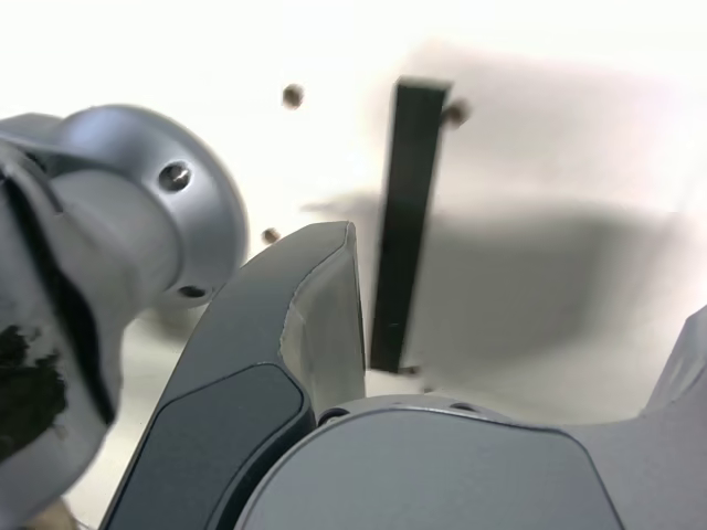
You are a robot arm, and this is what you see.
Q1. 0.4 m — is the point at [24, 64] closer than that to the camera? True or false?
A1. True.

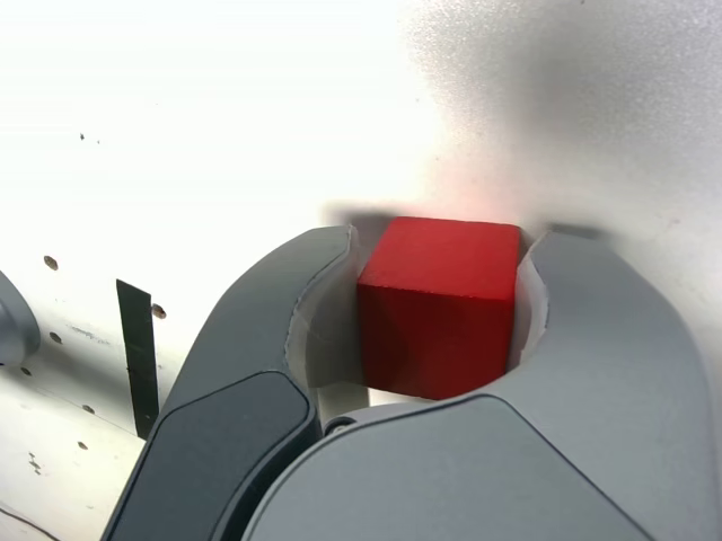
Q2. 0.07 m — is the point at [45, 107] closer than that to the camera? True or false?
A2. False.

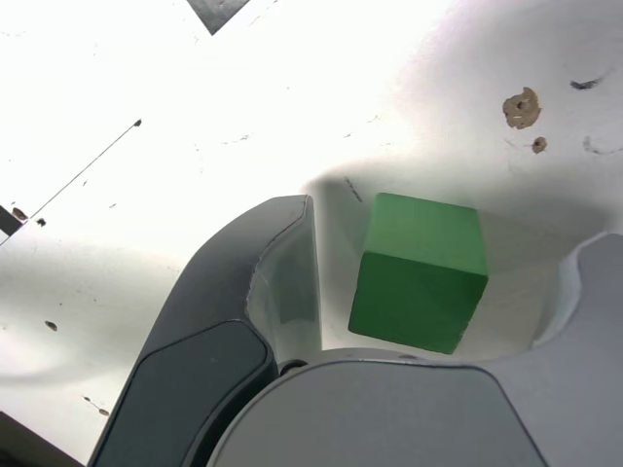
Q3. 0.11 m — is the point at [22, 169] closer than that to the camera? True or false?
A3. False.

